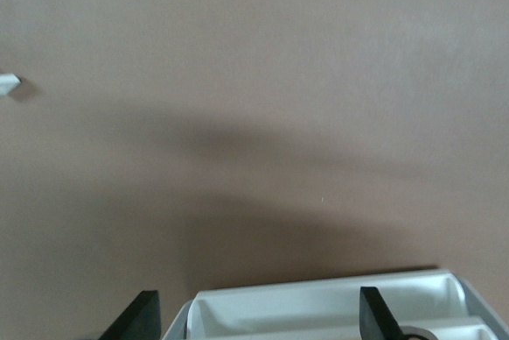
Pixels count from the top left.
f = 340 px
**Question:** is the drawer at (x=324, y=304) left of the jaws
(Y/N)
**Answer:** N

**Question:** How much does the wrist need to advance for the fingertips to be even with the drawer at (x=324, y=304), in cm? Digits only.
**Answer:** 15.8

